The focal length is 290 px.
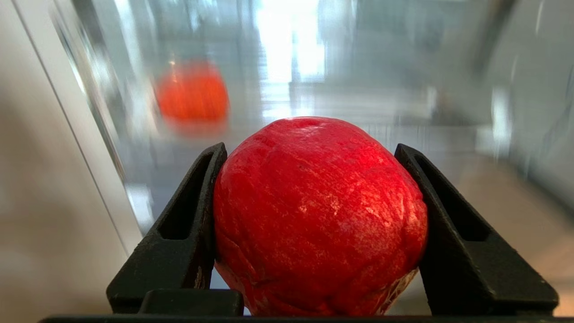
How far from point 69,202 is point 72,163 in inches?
4.32

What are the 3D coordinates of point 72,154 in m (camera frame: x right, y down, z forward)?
(-0.387, -0.010, 0.521)

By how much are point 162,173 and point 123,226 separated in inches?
10.65

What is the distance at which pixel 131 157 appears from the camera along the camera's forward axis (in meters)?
0.445

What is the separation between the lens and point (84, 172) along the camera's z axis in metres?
0.548

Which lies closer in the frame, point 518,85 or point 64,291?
point 518,85

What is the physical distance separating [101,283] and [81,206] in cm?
30.2

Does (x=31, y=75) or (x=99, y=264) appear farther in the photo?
(x=99, y=264)

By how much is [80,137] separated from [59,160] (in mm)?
71

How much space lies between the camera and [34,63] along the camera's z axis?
1.374ft

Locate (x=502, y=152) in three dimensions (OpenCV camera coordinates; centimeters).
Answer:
(28.6, -1.1, 38.0)

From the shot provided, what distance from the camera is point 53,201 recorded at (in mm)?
581

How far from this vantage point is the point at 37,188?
55.7cm

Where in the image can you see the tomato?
(193, 93)

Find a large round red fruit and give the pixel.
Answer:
[319,215]

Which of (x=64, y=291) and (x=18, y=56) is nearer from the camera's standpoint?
(x=18, y=56)

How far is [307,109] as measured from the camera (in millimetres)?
488

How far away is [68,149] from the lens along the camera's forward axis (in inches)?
20.17

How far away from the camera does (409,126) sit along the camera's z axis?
512mm
